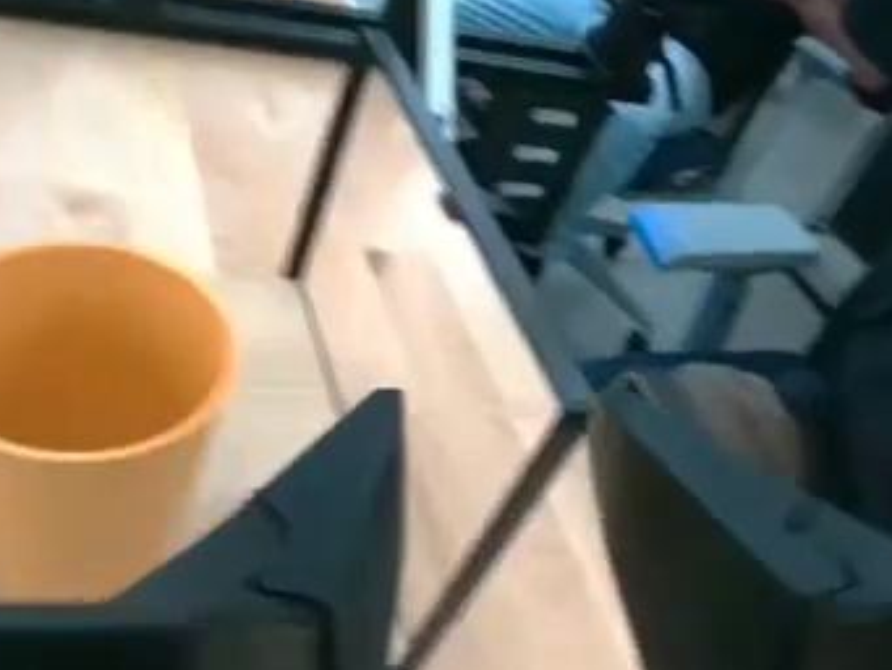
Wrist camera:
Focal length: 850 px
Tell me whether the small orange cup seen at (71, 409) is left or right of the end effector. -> Left.
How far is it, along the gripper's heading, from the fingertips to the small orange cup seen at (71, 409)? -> 13.8cm.
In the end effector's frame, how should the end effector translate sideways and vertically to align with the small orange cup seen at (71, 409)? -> Left 12.1cm, then down 7.1cm.
